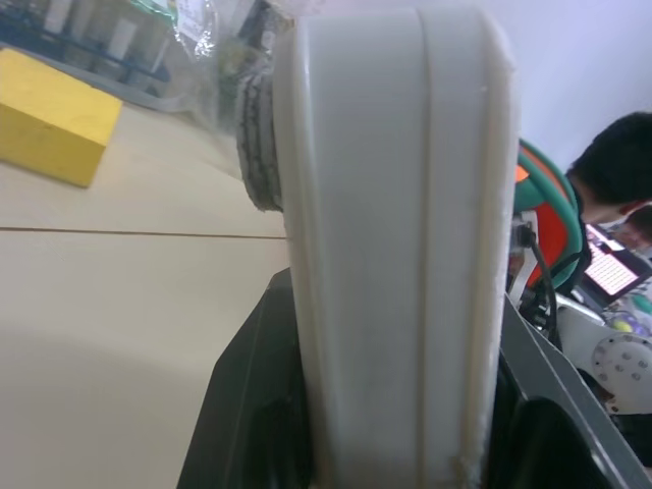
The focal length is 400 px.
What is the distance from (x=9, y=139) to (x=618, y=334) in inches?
19.67

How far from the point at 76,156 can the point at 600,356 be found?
44.9cm

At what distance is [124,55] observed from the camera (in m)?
0.489

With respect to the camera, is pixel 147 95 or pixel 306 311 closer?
pixel 306 311

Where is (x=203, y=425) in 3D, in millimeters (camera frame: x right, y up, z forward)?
(-17, -25, 56)

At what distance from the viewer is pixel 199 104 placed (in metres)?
0.544

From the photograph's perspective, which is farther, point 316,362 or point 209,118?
point 209,118

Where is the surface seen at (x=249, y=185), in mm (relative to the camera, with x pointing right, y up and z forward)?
(-13, 10, 66)

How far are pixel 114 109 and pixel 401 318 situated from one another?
14.80 inches

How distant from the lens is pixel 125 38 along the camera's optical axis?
478mm

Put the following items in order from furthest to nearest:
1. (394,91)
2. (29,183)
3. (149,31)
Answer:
(149,31) > (29,183) > (394,91)

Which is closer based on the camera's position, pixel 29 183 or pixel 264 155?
pixel 264 155

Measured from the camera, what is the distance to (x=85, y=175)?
1.029 ft

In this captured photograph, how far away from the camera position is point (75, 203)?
0.302 m

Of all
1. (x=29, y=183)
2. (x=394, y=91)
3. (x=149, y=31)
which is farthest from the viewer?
(x=149, y=31)

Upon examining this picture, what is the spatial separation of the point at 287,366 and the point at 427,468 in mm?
25

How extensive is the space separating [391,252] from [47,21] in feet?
1.815

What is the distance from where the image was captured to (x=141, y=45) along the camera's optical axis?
49.0cm

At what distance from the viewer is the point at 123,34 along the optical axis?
47.5 centimetres

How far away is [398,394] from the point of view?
0.057 meters

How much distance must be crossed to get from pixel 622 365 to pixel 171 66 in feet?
1.933

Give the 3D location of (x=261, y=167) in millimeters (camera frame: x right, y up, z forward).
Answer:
(-10, 12, 63)

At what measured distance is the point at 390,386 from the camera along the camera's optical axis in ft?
0.188
